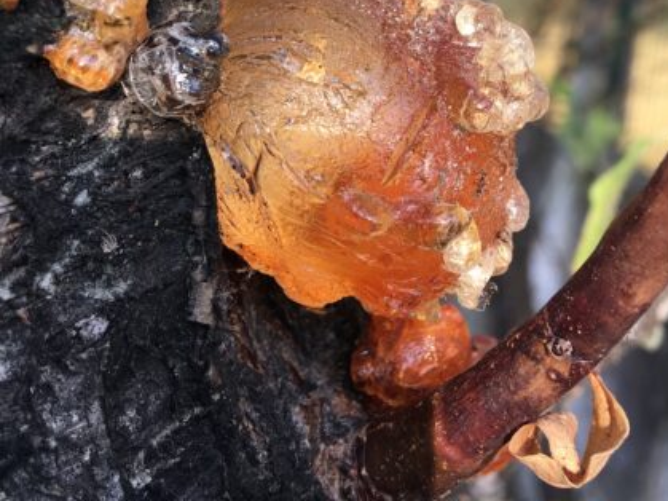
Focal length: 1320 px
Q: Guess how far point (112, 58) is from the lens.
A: around 13.8 cm
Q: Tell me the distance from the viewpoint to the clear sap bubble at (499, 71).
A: around 14.6 cm
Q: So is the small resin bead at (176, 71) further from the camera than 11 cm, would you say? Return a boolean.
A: true
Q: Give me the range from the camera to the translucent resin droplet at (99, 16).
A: around 13.7 cm
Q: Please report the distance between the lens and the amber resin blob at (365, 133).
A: around 14.3 cm
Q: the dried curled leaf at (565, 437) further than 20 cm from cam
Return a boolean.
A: false
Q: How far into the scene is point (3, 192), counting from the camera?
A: around 13.7 cm
